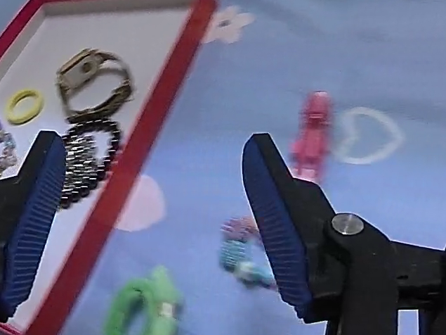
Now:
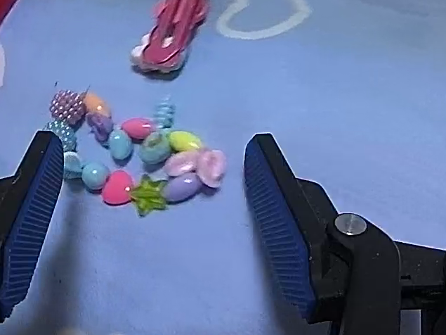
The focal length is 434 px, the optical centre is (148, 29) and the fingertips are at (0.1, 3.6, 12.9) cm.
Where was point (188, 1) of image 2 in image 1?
[316, 139]
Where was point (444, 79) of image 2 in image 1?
out of view
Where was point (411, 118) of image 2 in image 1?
out of view
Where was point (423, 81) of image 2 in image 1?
out of view
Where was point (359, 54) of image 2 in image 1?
[441, 164]
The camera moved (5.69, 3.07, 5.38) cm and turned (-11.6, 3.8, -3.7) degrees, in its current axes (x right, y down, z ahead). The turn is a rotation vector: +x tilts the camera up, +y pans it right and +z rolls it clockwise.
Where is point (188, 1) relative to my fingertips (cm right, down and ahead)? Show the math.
Match in image 1: (316, 139)
Lens distortion: too large to triangulate
Estimated depth ≈ 17.2 cm
Right of the camera = (x - centre x) × depth / focal length = (188 - 148) × 17.2 / 434 = 1.6 cm
Down from the camera = (y - centre y) × depth / focal length = (1 - 29) × 17.2 / 434 = -1.1 cm
Offset = (right, down, depth) - fingertips = (1.6, -1.1, 17.2) - (0.1, 3.6, 12.9) = (1.5, -4.7, 4.3) cm
Would the fingertips close on that exact spot? no
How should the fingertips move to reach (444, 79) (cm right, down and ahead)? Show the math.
Match in image 1: out of view, so can't triangulate
Estimated depth ≈ 11.8 cm
Right of the camera ≈ 9.7 cm
Down from the camera ≈ 1.7 cm
Offset = (right, down, depth) - fingertips = (9.7, 1.7, 11.8) - (0.1, 3.6, 12.9) = (9.6, -1.9, -1.1) cm
Would the fingertips close on that exact spot? no
